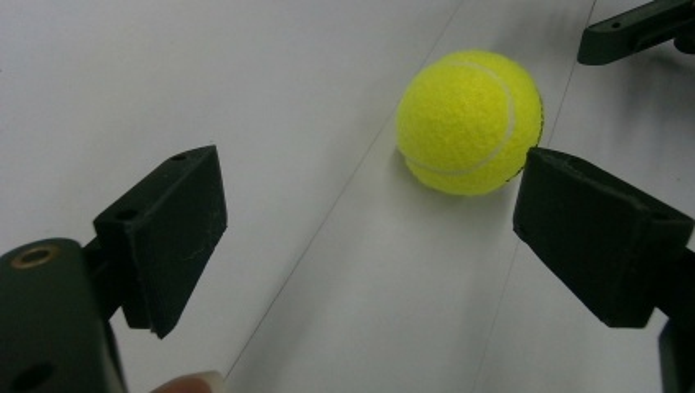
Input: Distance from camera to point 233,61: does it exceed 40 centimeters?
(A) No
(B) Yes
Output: A
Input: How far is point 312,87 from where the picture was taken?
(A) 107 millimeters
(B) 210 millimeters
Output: B
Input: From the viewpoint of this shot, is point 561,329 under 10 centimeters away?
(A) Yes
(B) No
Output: B
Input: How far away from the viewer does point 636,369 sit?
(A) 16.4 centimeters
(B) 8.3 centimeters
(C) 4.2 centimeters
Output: A
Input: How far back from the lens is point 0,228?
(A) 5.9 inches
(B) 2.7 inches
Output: A
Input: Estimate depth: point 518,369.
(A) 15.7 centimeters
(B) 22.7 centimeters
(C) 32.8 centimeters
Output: A
